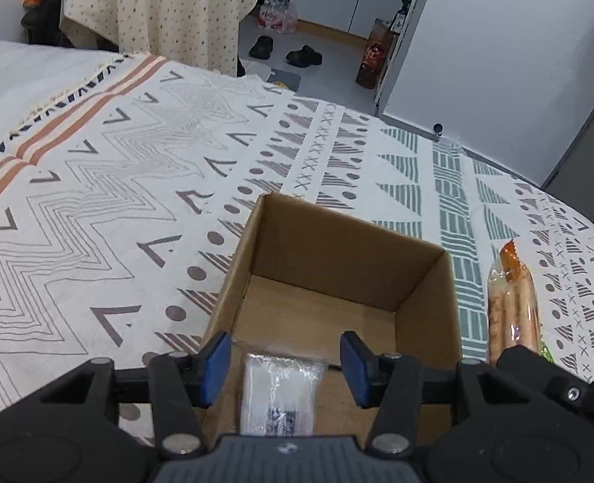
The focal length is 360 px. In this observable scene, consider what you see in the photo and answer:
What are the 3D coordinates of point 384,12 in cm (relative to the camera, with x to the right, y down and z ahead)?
(62.8, -162.4, 210.0)

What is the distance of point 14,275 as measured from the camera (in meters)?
0.259

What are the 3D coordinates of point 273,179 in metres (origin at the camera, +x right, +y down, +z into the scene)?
(-0.030, -0.078, 0.443)

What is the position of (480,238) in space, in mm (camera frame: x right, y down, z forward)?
(256, -6, 453)

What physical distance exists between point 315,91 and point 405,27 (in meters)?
0.550

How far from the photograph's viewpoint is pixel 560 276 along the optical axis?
0.444 meters

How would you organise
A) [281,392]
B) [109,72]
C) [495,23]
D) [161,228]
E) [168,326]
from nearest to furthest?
[281,392] → [168,326] → [161,228] → [109,72] → [495,23]

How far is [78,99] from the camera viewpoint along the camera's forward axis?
0.478 m

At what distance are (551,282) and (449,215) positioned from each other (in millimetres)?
192

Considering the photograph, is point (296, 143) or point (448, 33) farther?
point (448, 33)

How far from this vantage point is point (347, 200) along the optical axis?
438 mm

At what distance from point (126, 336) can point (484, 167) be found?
2.064ft

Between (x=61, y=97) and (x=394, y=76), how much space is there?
1336 millimetres

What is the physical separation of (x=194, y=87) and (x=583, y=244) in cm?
76.4

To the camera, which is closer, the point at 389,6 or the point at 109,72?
the point at 109,72

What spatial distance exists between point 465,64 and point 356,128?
1041mm

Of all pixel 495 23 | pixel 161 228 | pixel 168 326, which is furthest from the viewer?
pixel 495 23

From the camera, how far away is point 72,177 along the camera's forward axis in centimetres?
36.3

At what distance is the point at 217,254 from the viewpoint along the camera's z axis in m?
0.332

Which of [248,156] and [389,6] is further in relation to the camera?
[389,6]

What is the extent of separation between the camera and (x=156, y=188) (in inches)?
14.92

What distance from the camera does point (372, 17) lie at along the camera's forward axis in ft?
7.045

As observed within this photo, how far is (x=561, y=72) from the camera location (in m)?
1.076
